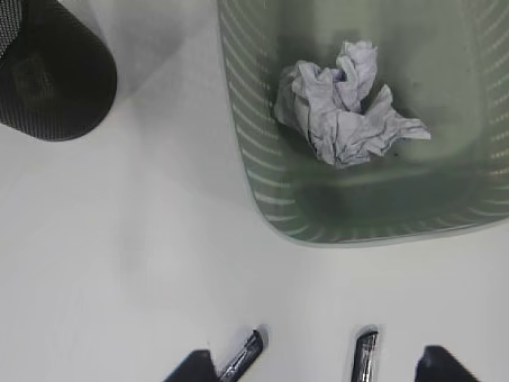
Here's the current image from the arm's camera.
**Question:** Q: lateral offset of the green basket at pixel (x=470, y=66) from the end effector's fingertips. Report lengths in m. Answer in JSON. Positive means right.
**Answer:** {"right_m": 0.103}

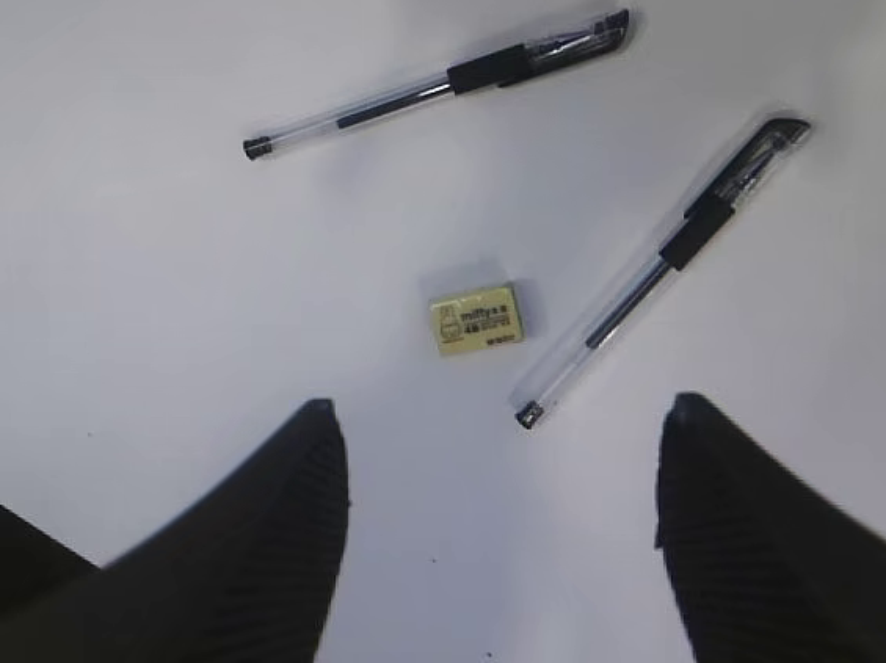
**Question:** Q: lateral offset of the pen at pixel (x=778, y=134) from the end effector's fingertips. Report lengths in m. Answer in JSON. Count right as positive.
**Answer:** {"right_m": 0.103}

